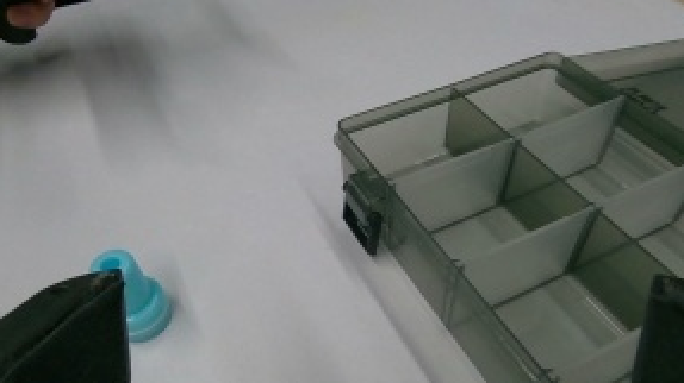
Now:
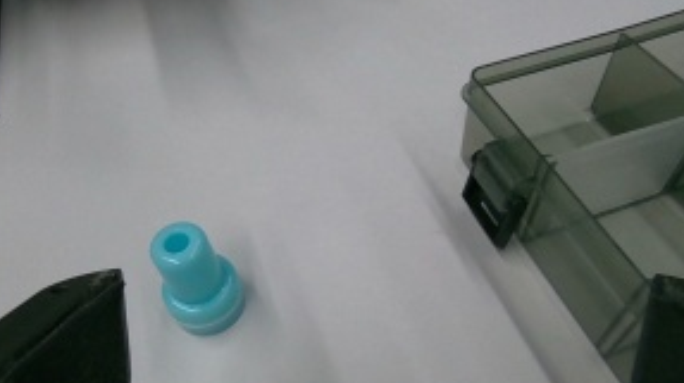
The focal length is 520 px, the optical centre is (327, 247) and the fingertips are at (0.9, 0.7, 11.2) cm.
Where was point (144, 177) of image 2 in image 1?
[86, 221]
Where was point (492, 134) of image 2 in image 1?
[355, 168]
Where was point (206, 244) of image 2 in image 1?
[135, 266]
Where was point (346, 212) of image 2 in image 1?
[253, 238]
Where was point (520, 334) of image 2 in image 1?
[389, 320]
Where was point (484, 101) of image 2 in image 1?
[348, 144]
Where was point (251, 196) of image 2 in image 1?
[176, 230]
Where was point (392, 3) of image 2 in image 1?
[291, 70]
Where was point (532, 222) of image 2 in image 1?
[393, 233]
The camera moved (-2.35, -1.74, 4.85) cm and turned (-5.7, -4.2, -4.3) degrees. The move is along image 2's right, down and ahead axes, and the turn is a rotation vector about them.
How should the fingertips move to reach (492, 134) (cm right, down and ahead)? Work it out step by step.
In image 1: (355, 168)
Lens distortion: small
Corrected for the turn = (355, 168) rotated by (5.7, 4.2, 4.3) degrees = (402, 117)
Shift in x = 402 - 492 = -90 px
Pixels from centre = 402 - 327 = 75 px
Depth = (focal length * move right - pixels from centre * move ahead) / shift = (520 * (-2.35) - 75 * 4.85) / (-90) = (-1222 - 363.75) / (-90) = -1585.75 / (-90) = 17.6 cm
Right of the camera = (x - centre x) * depth / focal length = (492 - 327) * 17.6 / 520 = 5.6 cm
Down from the camera = (y - centre y) * depth / focal length = (134 - 247) * 17.6 / 520 = -3.8 cm
Offset = (right, down, depth) - fingertips = (5.6, -3.8, 17.6) - (0.9, 0.7, 11.2) = (4.7, -4.5, 6.4) cm
Is that point where the fingertips would close? no
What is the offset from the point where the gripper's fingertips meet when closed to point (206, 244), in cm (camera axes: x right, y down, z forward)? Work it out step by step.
In image 1: (135, 266)
Lens distortion: small
Corrected for the turn = (135, 266) rotated by (5.7, 4.2, 4.3) degrees = (178, 202)
Shift in y = 202 - 244 = -42 px
Pixels from centre = 202 - 247 = -45 px
Depth = (focal length * move down - pixels from centre * move ahead) / shift = (520 * (-1.74) - (-45) * 4.85) / (-42) = (-904.8 - (-218.25)) / (-42) = -686.55 / (-42) = 16.3 cm
Right of the camera = (x - centre x) * depth / focal length = (206 - 327) * 16.3 / 520 = -3.8 cm
Down from the camera = (y - centre y) * depth / focal length = (244 - 247) * 16.3 / 520 = -0.1 cm
Offset = (right, down, depth) - fingertips = (-3.8, -0.1, 16.3) - (0.9, 0.7, 11.2) = (-4.7, -0.8, 5.1) cm
Is that point where the fingertips would close? no
